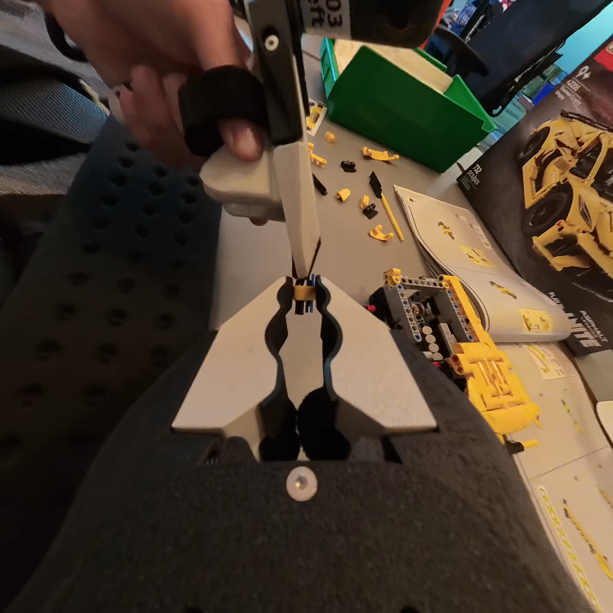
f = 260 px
Question: From this vantage point, how far off is the surface at column 327, row 134?
Answer: The camera is 38.5 cm from the surface at column 327, row 134.

Question: what is distance of the surface at column 331, row 48 to the camera
Answer: Its depth is about 43.7 cm.

Question: How far is it from the surface at column 488, row 322 over to the surface at column 327, row 134?
Answer: Best guess: 33.8 cm.

Question: Distance from the surface at column 212, row 431 to the surface at column 357, row 417?
Answer: I'd say 3.6 cm.

Question: The surface at column 488, row 322 — depth?
Answer: It's about 27.3 cm away.

Question: The surface at column 29, row 524: how much farther than the surface at column 357, row 417?
Answer: 3.4 cm, approximately.

Question: What is the depth value of the surface at column 212, row 431?
Answer: Estimated at 6.3 cm.

Question: How far from the camera would you say the surface at column 23, row 390 is?
Answer: Depth: 11.7 cm.

